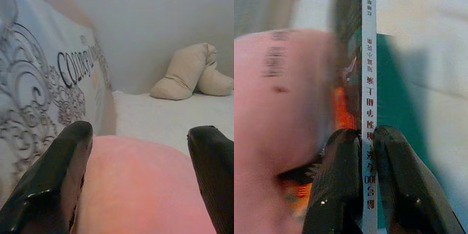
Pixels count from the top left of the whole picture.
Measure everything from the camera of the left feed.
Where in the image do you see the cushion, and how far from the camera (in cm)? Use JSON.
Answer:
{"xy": [137, 185], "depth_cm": 25.3}

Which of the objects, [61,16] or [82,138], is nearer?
[82,138]

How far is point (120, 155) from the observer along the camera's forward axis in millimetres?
332

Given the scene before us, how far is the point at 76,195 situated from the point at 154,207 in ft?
0.547

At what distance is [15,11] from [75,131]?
0.609 feet

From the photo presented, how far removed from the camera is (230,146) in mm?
74

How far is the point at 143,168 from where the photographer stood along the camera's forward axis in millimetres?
295

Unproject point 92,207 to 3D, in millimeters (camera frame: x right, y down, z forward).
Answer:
(-29, 106, 235)

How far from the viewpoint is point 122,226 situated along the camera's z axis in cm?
19.7

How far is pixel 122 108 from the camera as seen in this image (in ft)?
3.373

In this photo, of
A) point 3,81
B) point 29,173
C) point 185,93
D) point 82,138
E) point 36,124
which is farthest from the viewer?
point 185,93

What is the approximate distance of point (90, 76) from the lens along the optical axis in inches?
22.66

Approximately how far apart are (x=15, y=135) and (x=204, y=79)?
1.215 meters

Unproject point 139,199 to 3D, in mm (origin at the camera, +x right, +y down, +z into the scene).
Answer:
(26, 94, 229)

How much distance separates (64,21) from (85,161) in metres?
0.422

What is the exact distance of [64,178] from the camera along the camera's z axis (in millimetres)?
63

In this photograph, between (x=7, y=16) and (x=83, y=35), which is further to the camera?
(x=83, y=35)

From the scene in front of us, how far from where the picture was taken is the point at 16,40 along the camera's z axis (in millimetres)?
196

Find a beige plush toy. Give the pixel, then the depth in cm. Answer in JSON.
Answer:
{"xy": [188, 73], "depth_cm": 115.7}
